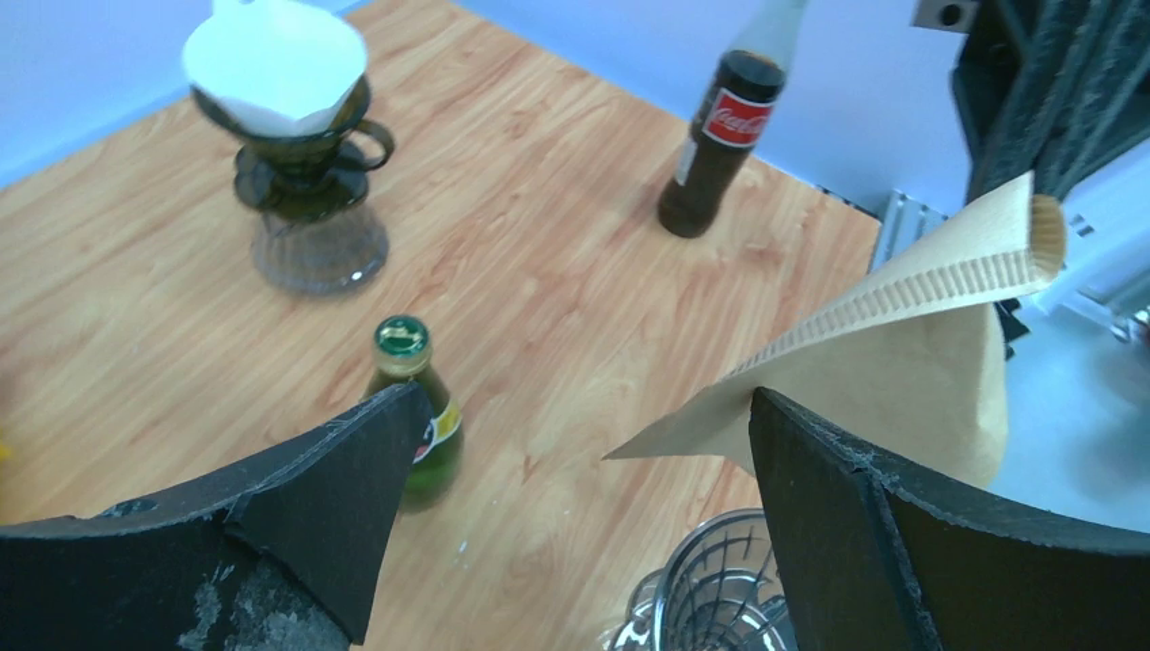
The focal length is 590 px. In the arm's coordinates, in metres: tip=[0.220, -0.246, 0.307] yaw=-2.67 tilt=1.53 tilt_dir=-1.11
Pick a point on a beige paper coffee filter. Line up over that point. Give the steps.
Beige paper coffee filter: pixel (888, 362)
Going straight down, the gripper lands at: (507, 624)
Offset right in the picture ≈ 0.070 m
Offset up in the picture ≈ 0.001 m
Picture right, in the arm's axes = (cos(yaw), sin(yaw)) = (cos(-2.67), sin(-2.67)) = (-0.891, -0.454)
Picture up, in the arm's axes = (-sin(yaw), cos(yaw)) = (0.454, -0.891)
Move = offset right * picture right + offset up * picture up = 0.070 * (-0.891, -0.454) + 0.001 * (0.454, -0.891) = (-0.062, -0.033) m
Target = tip + move = (0.220, -0.246) + (-0.062, -0.033) = (0.158, -0.279) m
Distance to move = sqrt((-0.062)^2 + (-0.033)^2) = 0.070 m
Lined up before moving (within 0.02 m)? 0.070 >= 0.02, so no
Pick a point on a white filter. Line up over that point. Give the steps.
White filter: pixel (273, 54)
Going straight down, the gripper lands at: (507, 624)
Offset right in the picture ≈ -0.178 m
Offset up in the picture ≈ 0.269 m
Picture right, in the arm's axes = (cos(yaw), sin(yaw)) = (cos(-2.67), sin(-2.67)) = (-0.891, -0.454)
Picture up, in the arm's axes = (-sin(yaw), cos(yaw)) = (0.454, -0.891)
Move = offset right * picture right + offset up * picture up = -0.178 * (-0.891, -0.454) + 0.269 * (0.454, -0.891) = (0.281, -0.159) m
Target = tip + move = (0.220, -0.246) + (0.281, -0.159) = (0.501, -0.405) m
Distance to move = sqrt(0.281^2 + (-0.159)^2) = 0.323 m
Lined up before moving (within 0.02 m)? 0.323 >= 0.02, so no
